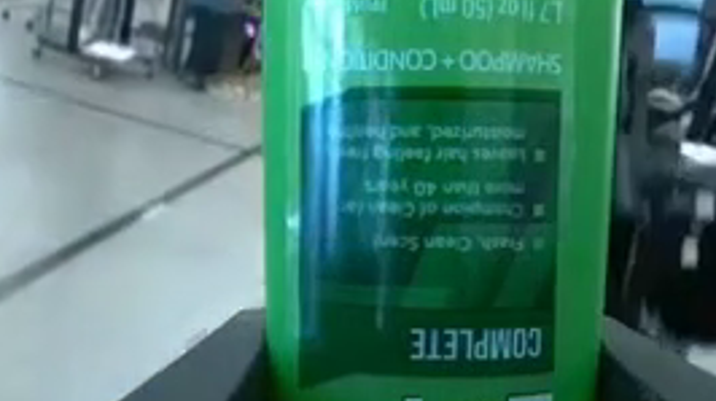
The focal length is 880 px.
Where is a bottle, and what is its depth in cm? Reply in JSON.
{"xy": [440, 9], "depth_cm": 8.3}
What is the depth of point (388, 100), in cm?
8.4
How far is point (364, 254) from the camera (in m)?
0.086
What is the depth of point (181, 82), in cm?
609.6
